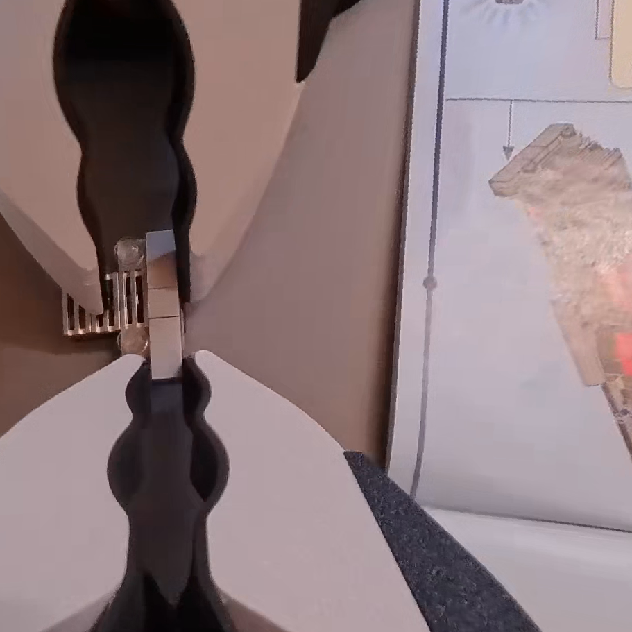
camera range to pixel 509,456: 6in
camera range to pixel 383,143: 7in
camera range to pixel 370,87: 7in
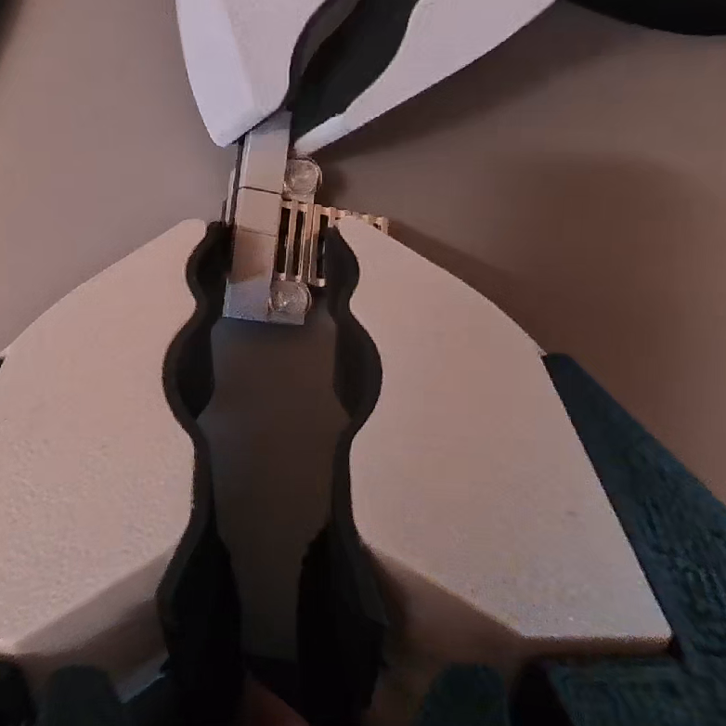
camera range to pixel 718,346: 7in
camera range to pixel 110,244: 5in
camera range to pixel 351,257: 5in
